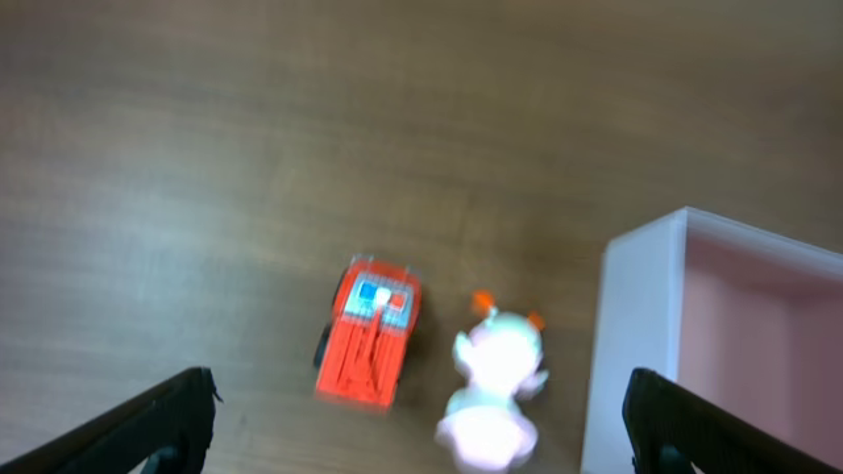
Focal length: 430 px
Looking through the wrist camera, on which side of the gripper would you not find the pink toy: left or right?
left
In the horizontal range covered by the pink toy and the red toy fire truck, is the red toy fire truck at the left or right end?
left
